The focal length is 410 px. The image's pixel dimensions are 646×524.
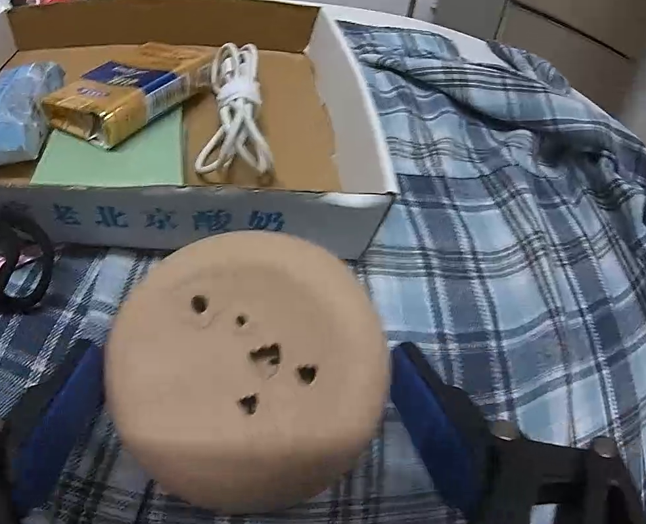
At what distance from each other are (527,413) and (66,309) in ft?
0.596

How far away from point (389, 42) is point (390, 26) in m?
0.046

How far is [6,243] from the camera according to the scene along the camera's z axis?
10.9cm

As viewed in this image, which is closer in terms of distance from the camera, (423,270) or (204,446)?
(204,446)

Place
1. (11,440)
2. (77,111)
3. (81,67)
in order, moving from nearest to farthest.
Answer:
(11,440) → (77,111) → (81,67)

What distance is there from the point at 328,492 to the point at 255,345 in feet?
0.191

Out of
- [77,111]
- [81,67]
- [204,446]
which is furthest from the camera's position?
[81,67]

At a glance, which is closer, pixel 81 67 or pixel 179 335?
pixel 179 335

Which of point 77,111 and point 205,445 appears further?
point 77,111

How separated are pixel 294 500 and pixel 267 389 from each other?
0.031 metres

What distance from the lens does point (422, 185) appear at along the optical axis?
0.207 metres

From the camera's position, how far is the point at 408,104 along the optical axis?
0.251 m

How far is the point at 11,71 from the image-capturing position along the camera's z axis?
0.508ft

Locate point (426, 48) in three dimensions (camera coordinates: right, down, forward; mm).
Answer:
(103, -188, 323)

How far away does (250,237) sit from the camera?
10.3 centimetres

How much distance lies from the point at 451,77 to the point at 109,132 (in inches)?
9.01

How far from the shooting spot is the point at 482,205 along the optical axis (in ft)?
0.681

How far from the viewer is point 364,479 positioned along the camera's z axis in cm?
11.7

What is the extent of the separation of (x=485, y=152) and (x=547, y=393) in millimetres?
155

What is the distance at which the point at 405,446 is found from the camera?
12.6 cm

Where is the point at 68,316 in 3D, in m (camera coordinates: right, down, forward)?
(-0.090, 0.021, 0.124)

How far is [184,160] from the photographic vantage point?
0.176m

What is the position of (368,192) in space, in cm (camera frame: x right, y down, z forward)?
(1.8, -2.7, 15.4)
